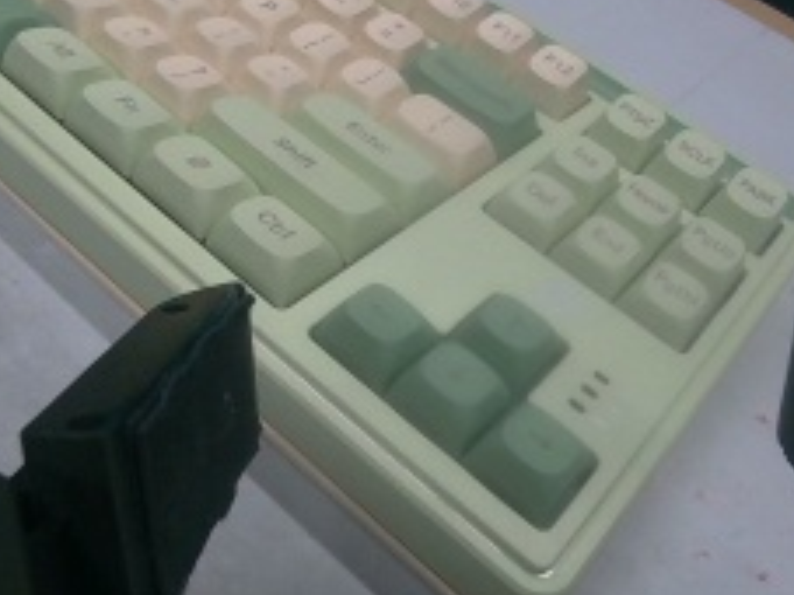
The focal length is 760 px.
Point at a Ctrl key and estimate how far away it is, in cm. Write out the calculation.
Location: (278, 253)
Endpoints: (231, 210), (314, 285)
Apparent size = √((314 - 231)² + (285 - 210)²) = 112 px
Physical size ≈ 2.2 cm
Depth = focal length × physical size / apparent size = 760 × 2.2 / 112 = 14.9 cm
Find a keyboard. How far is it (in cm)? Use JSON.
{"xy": [274, 113], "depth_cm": 17.4}
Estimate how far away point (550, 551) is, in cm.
12.8
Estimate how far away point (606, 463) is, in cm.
14.2
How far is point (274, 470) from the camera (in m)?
0.147
